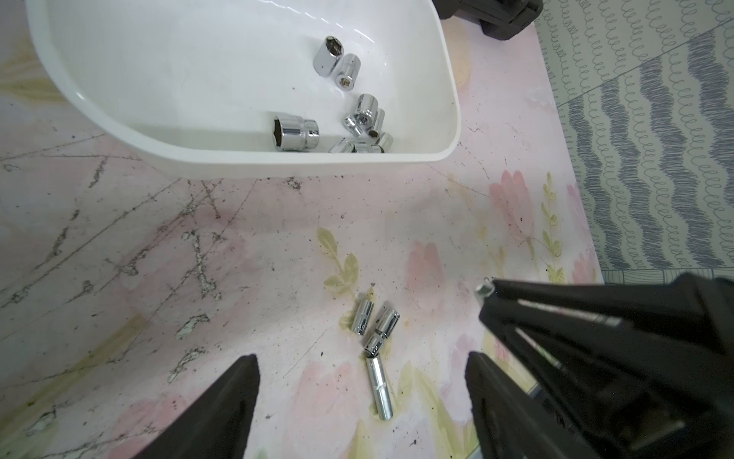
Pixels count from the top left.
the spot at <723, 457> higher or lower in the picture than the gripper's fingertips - lower
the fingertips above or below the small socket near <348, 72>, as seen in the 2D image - below
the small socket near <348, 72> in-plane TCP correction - 1.3 cm left, then 9.7 cm up
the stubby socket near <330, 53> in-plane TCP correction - 2.7 cm left, then 11.0 cm up
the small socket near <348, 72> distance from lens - 23.4 cm
